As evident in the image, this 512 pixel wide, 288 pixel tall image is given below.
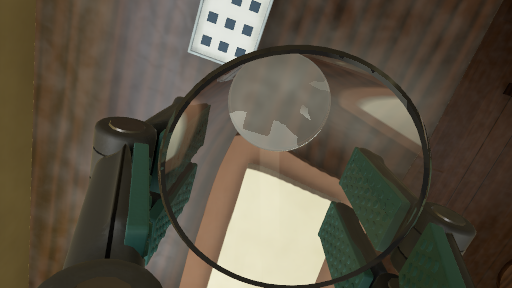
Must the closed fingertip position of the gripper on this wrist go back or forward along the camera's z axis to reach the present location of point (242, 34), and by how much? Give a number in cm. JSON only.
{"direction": "forward", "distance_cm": 37.6}

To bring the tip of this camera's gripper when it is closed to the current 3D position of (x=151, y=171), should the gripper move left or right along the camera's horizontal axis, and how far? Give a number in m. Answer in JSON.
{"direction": "left", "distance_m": 0.039}

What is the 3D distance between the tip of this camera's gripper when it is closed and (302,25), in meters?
0.439

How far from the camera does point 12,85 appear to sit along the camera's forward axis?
4.388 feet

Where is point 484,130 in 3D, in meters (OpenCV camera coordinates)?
(1.226, -0.072, 1.627)

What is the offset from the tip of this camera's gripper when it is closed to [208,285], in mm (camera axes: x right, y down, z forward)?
(-108, 289, 532)

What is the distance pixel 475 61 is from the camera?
4.942ft

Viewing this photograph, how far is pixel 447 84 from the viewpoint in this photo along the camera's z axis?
0.528 metres

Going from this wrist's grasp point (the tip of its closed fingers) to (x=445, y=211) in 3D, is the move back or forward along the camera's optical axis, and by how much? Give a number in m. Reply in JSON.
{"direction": "back", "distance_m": 0.037}

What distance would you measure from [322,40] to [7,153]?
62.38 inches

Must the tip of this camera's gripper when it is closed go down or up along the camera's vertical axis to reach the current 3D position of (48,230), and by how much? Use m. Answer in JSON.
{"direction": "down", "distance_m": 0.171}

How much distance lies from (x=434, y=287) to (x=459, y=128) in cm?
188.9

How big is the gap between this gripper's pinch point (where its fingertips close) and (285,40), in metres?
0.433

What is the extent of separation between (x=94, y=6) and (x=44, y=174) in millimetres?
352

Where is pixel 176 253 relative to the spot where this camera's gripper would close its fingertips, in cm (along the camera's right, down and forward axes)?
(-18.2, 22.5, 54.9)

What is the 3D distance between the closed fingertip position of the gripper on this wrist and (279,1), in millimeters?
443

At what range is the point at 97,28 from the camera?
516 millimetres

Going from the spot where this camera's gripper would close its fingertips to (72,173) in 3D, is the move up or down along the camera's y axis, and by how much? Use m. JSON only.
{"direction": "down", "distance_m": 0.041}

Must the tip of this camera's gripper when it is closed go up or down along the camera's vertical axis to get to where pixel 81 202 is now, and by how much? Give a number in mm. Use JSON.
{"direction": "down", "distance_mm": 104}

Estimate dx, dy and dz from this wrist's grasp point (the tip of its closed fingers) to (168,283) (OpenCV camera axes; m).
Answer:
(-0.209, 0.306, 0.580)
